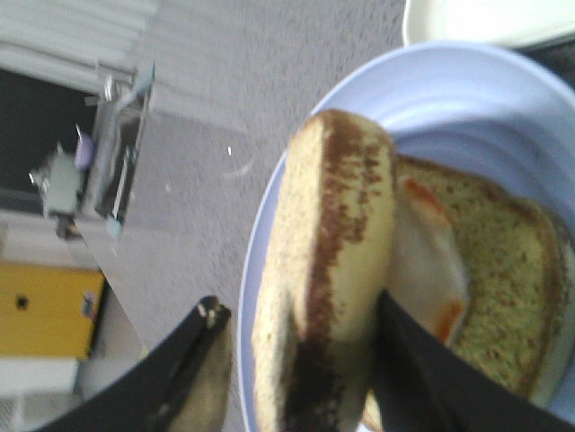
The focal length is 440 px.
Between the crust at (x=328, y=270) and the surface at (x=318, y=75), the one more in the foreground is the crust at (x=328, y=270).
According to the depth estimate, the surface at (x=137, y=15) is 107 cm from the camera.
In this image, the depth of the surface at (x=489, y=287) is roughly 14 cm.
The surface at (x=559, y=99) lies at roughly 14 cm from the camera.
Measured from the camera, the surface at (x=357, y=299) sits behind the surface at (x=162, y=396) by 3 cm.
